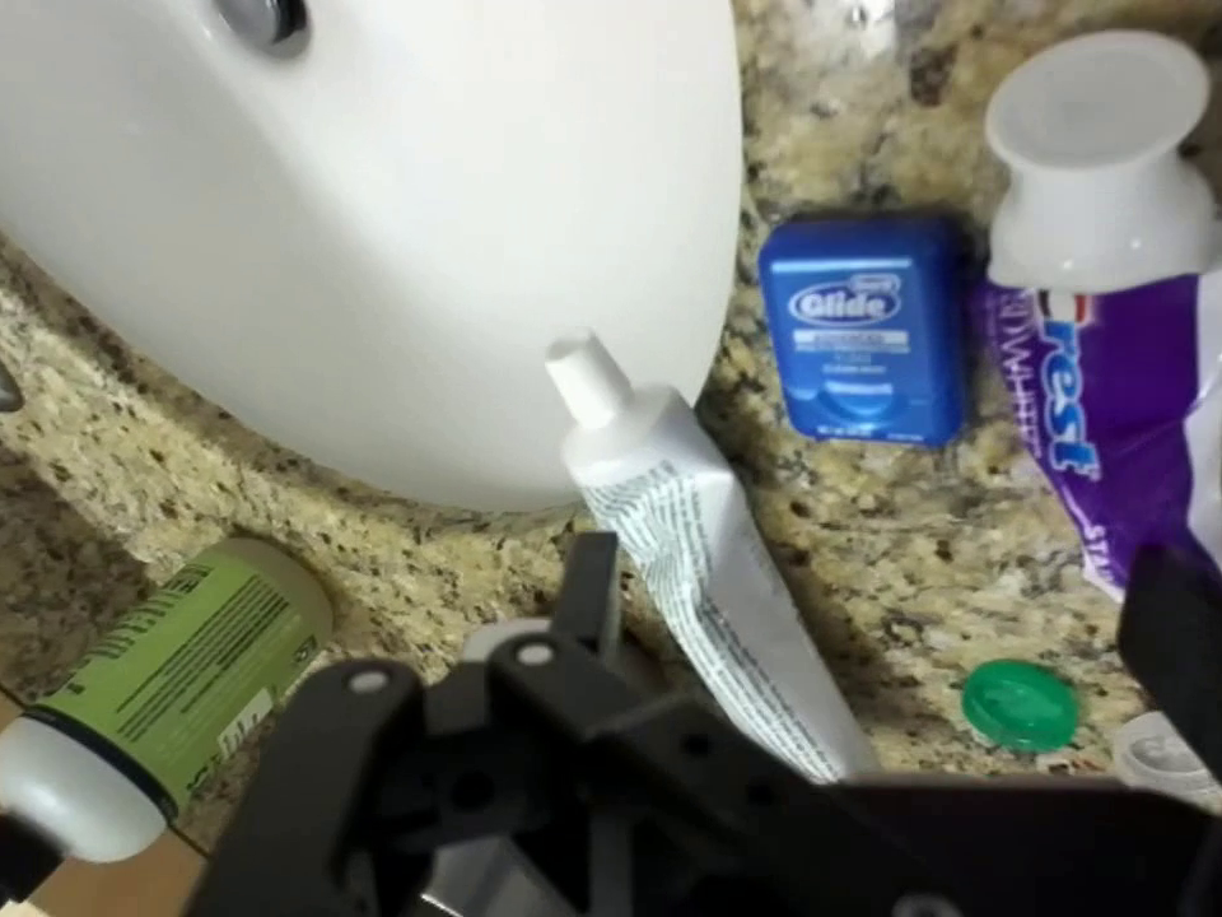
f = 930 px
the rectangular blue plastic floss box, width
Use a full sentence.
The estimated width of the rectangular blue plastic floss box is 0.040 m.
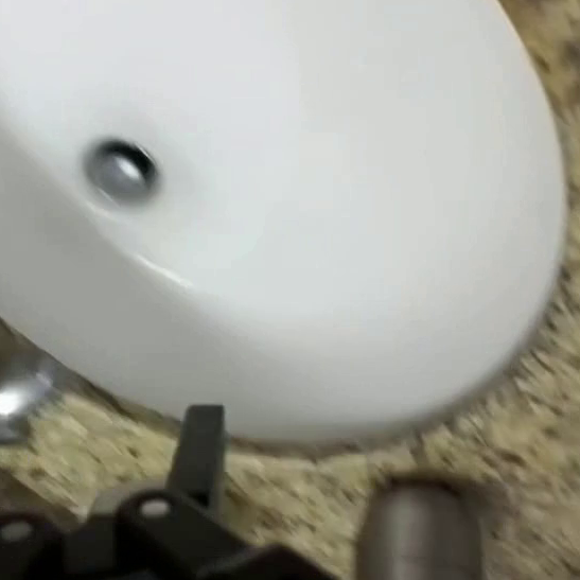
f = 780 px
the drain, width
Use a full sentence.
The estimated width of the drain is 0.039 m.
